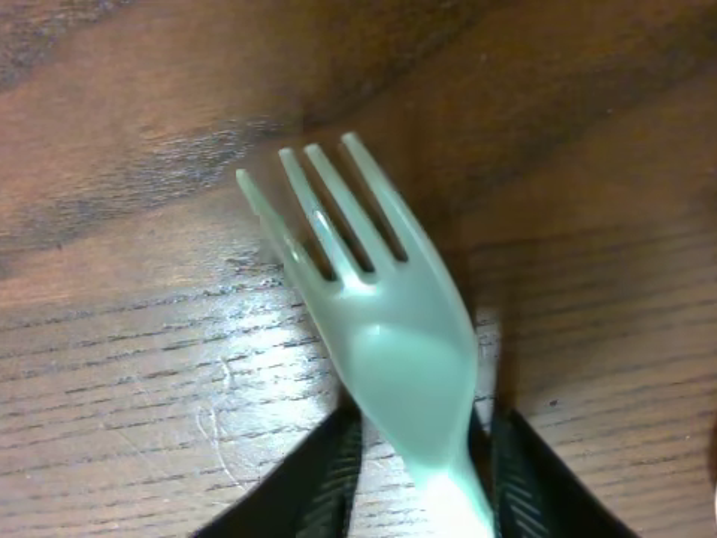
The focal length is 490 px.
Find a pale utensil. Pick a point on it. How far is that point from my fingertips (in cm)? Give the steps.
Where the fingertips would meet: at (421, 445), depth ≈ 9.5 cm
Pale utensil: at (389, 313), depth ≈ 8.1 cm
Ahead = object depth - fingertip depth = 8.1 - 9.5 = -1.4 cm
Right of the fingertips ≈ -0.5 cm
Down from the fingertips ≈ -2.7 cm
Straight-line distance = √(ahead² + right² + down²) = √((-1.4)² + (-0.5)² + (-2.7)²) = 3.1 cm
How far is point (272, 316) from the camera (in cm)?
8.6
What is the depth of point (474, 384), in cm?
8.8
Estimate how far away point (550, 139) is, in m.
0.073
